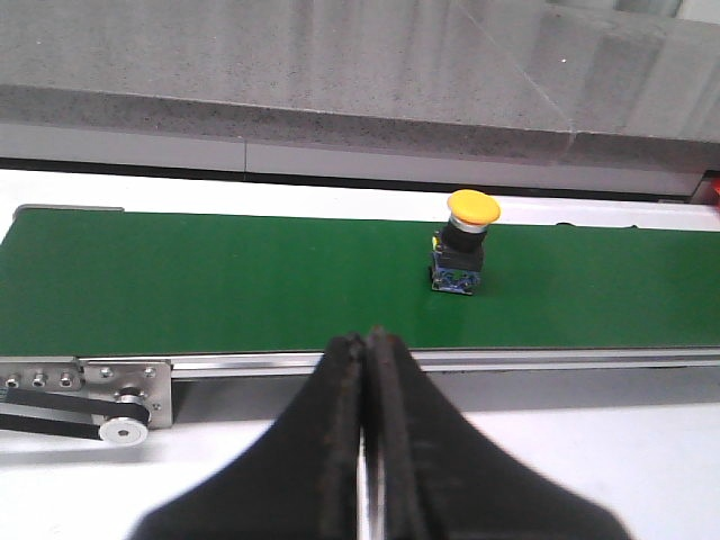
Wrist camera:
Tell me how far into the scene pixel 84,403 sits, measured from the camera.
It's about 32.6 centimetres away.

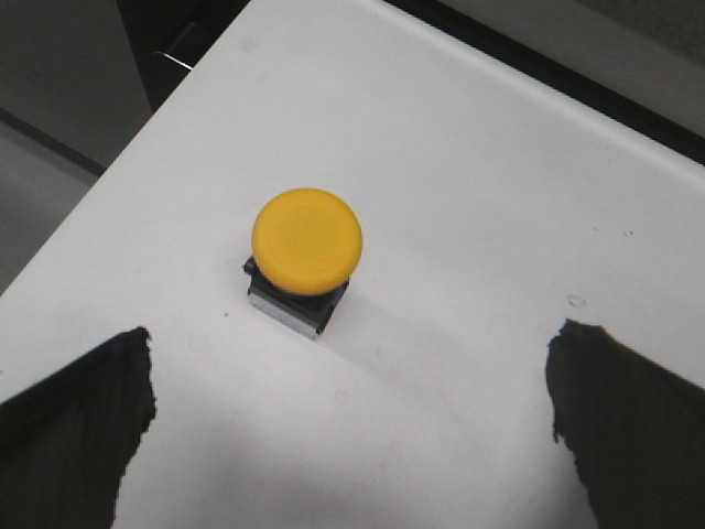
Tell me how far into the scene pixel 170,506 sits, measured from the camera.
It's about 21.3 centimetres away.

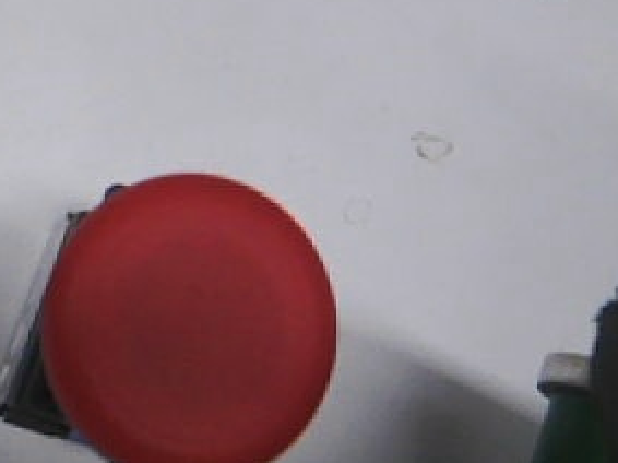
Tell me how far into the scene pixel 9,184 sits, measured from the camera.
It's about 20.4 centimetres away.

